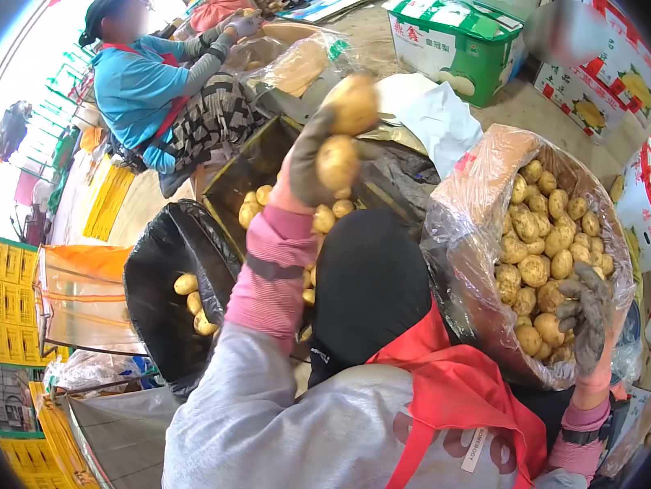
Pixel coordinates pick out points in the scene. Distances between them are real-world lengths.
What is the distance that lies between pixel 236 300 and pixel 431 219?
15.71 inches

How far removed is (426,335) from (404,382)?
12.8 cm

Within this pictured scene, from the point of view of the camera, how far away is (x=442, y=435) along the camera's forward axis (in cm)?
18.4

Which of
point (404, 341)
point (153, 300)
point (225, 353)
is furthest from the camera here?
point (153, 300)

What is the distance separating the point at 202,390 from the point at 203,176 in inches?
37.58

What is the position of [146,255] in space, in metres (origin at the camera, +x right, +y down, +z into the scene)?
(-0.645, 0.035, 0.732)

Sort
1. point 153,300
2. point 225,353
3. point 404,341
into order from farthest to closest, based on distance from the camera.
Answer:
point 153,300 → point 404,341 → point 225,353

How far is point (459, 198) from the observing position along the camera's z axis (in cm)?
40.2

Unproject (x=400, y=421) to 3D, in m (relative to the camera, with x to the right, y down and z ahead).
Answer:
(0.077, 0.178, 0.199)

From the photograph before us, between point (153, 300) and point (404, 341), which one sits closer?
point (404, 341)

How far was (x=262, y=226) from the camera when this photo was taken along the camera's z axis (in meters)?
0.303

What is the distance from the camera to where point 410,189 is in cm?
74.5

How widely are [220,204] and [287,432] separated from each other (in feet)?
2.705

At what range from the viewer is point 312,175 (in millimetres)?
288

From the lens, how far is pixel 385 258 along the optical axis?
1.189 ft

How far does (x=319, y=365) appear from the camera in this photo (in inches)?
15.46

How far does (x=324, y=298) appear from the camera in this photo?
378 millimetres

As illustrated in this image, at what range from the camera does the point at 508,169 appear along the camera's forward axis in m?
0.363

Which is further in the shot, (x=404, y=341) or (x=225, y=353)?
(x=404, y=341)

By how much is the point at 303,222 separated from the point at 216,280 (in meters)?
0.333

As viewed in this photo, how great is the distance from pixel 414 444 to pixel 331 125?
332 mm

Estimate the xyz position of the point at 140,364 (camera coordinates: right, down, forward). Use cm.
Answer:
(-79.9, 51.3, 76.4)
